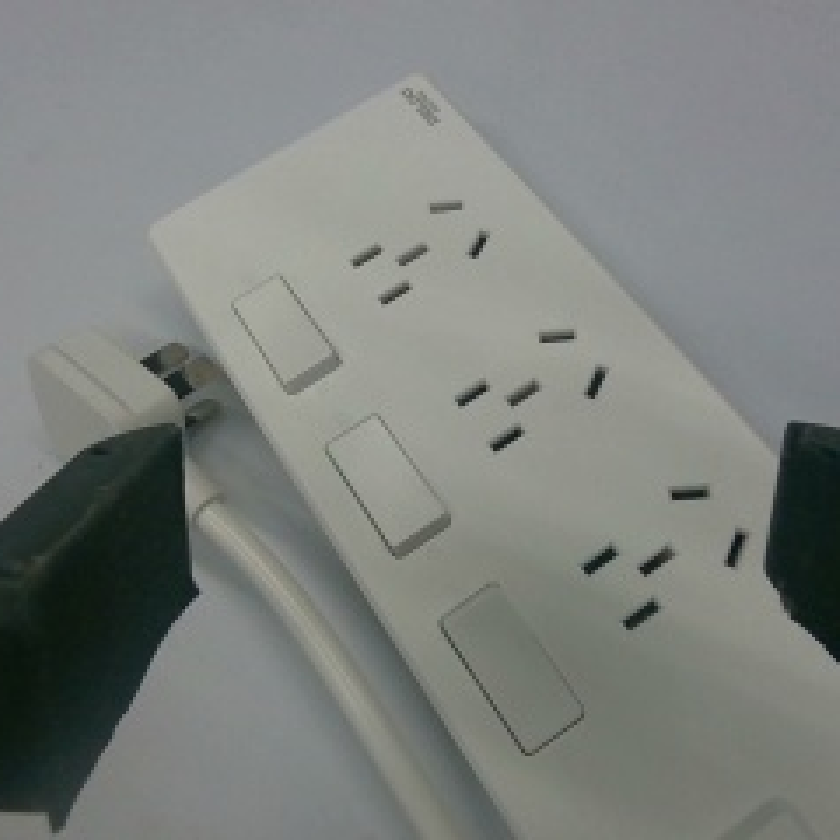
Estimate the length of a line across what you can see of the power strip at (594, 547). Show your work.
Real size ≈ 8.4 cm
Edges: (431, 696), (737, 418)
Apparent size = √((737 − 431)² + (696 − 418)²) = 413 px
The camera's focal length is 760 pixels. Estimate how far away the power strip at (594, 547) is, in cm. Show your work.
Depth = focal length × real size / apparent size = 760 × 8.4 / 413 = 15.5 cm
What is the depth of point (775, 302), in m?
0.195
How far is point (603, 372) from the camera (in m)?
0.166
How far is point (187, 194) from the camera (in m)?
0.226
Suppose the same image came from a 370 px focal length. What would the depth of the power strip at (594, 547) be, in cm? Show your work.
Depth = focal length × real size / apparent size = 370 × 8.4 / 413 = 7.5 cm
